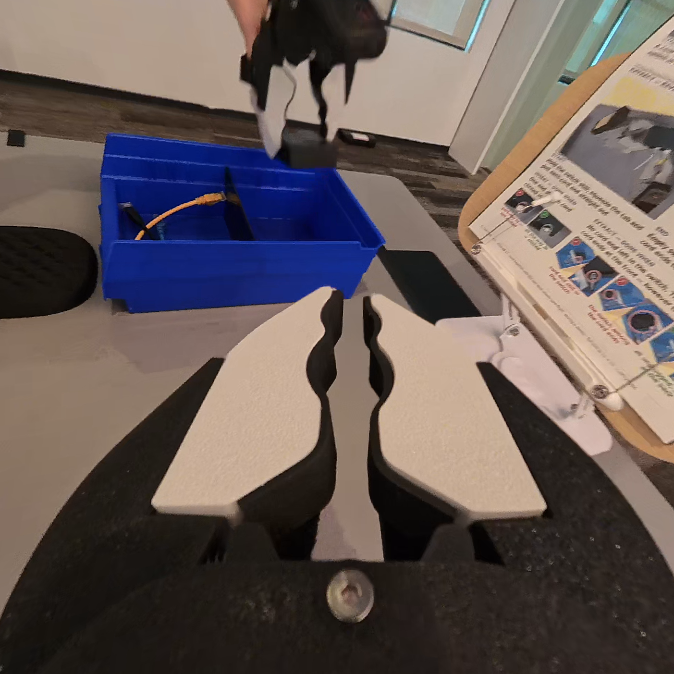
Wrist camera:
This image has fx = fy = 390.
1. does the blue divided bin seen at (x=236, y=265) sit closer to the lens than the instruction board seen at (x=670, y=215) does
no
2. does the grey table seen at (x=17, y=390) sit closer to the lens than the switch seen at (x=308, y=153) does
yes
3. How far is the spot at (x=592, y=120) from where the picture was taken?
about 36.1 cm
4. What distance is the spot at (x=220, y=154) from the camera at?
about 51.4 cm
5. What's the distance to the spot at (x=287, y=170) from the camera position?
about 56.2 cm
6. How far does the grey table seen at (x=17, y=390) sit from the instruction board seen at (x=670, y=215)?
about 56.1 cm
